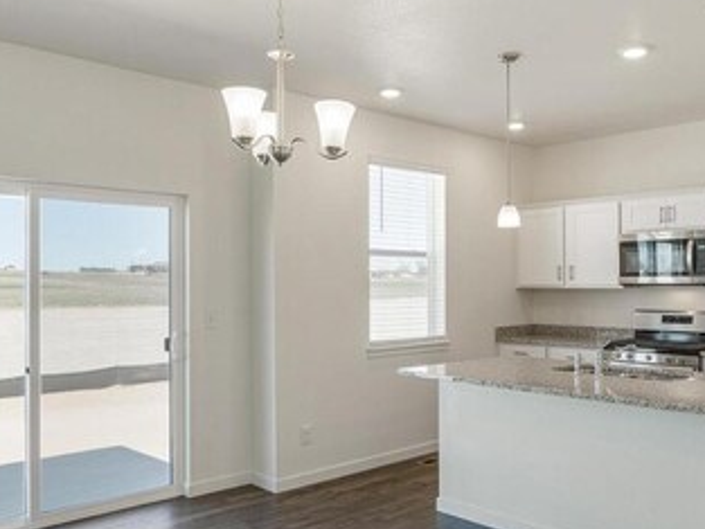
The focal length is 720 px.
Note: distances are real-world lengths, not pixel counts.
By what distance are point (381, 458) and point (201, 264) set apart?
6.77 ft

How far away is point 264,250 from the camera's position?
200 inches

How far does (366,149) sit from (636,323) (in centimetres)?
281

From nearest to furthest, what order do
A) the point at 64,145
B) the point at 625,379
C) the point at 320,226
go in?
the point at 625,379, the point at 64,145, the point at 320,226

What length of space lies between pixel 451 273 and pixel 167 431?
104 inches

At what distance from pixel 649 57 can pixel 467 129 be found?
2.13 m

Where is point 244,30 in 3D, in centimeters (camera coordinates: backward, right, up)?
(-387, -56, 123)

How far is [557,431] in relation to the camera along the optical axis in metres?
3.82

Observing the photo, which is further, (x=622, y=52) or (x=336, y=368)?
(x=336, y=368)

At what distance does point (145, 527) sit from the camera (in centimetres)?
425

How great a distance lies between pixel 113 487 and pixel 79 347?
94 cm

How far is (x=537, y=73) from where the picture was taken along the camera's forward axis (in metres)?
4.57

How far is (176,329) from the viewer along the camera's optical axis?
4.87 meters

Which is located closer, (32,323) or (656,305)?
(32,323)

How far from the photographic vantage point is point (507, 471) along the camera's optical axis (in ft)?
13.3

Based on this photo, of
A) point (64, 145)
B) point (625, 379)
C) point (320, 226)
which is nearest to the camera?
point (625, 379)

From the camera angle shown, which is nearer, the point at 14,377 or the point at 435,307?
the point at 14,377

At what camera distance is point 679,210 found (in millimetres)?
5603

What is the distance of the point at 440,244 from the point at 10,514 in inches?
145

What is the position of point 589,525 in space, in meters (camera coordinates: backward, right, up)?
(-3.65, 1.24, -1.37)

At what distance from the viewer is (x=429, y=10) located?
3571 millimetres

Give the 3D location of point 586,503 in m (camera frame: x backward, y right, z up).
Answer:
(-3.67, 1.24, -1.26)

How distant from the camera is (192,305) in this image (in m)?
4.89
